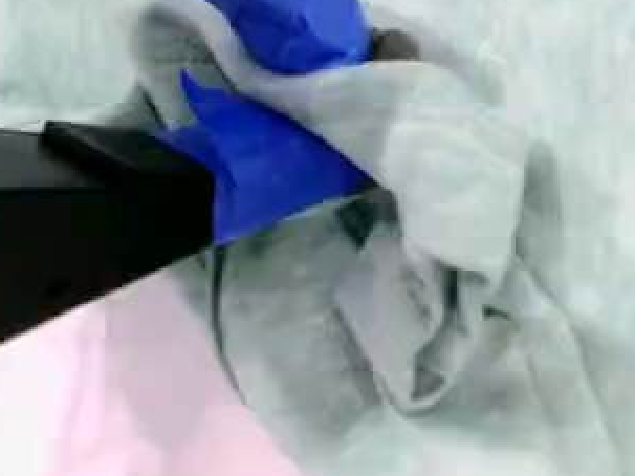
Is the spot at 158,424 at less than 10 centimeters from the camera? No.
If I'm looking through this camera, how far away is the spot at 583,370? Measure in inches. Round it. About 5 inches.
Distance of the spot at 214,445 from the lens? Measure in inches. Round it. About 7 inches.
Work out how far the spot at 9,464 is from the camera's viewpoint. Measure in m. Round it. About 0.23 meters.
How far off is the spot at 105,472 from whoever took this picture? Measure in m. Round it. About 0.21 meters.
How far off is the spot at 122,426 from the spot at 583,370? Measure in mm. About 111 millimeters.
